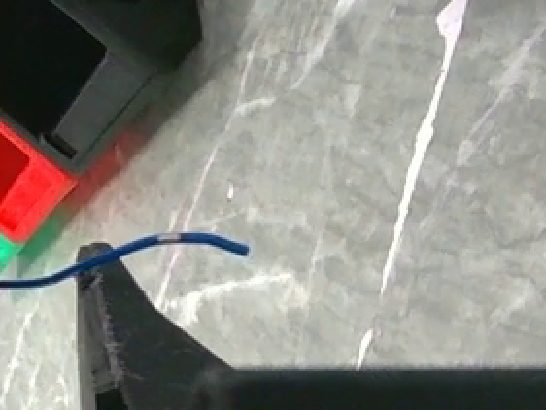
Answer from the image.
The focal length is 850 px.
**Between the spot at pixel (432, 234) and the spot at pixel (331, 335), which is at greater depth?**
The spot at pixel (331, 335)

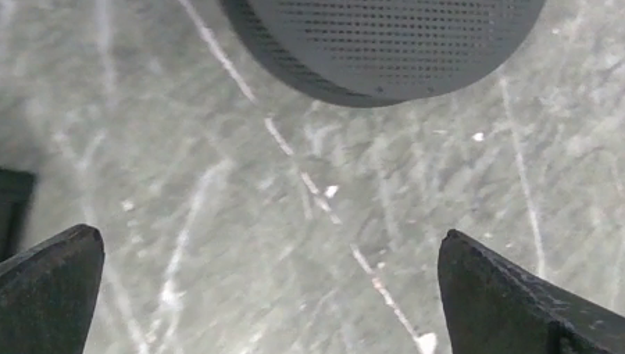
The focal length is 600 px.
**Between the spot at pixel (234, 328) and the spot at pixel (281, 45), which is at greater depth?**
The spot at pixel (234, 328)

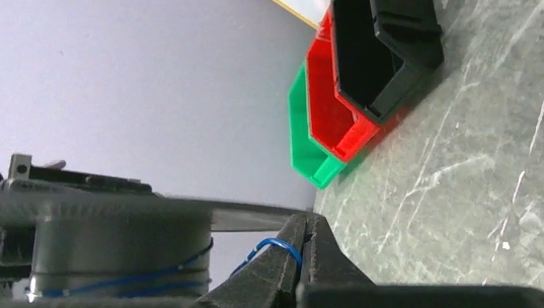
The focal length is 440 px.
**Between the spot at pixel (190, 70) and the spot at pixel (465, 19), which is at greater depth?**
The spot at pixel (190, 70)

